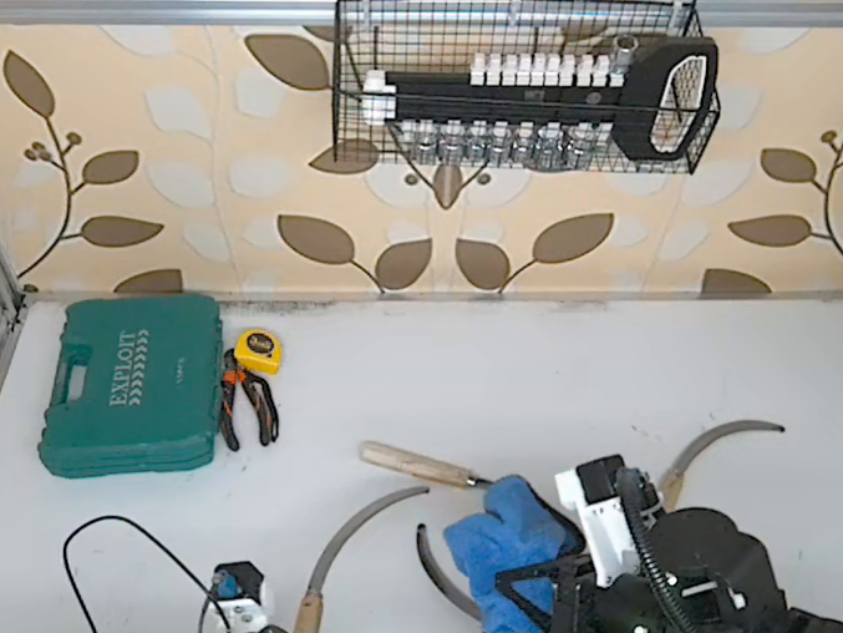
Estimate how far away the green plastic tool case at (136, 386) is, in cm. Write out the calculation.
Edges: (50, 386), (222, 386)
Physical size ~ 21.2 cm
Size in the image = 222 - 50 = 172 px
Focal length ~ 920 px
Depth = focal length * physical size / size in the image = 920 * 21.2 / 172 = 113.4 cm
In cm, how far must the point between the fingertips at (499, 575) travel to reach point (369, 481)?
31.7
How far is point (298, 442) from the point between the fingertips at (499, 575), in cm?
39.9
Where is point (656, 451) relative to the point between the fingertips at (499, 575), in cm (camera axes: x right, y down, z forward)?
22.5, -7.9, 32.8
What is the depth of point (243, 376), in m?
1.130
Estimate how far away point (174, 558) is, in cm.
65.3
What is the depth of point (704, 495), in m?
1.044
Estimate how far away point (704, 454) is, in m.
1.078
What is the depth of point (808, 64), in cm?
97.5
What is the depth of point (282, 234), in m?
1.190
